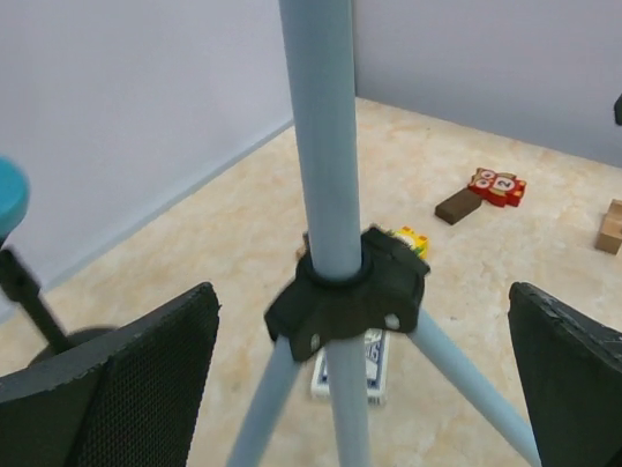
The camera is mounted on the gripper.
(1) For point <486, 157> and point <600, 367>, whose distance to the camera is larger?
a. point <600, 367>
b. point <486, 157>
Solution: b
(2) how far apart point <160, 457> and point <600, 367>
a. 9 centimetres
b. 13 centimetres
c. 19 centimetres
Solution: a
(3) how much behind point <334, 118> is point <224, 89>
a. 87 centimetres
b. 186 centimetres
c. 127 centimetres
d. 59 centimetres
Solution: d
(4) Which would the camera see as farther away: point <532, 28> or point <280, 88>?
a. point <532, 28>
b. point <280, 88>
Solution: b
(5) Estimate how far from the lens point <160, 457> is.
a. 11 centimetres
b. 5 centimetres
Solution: a
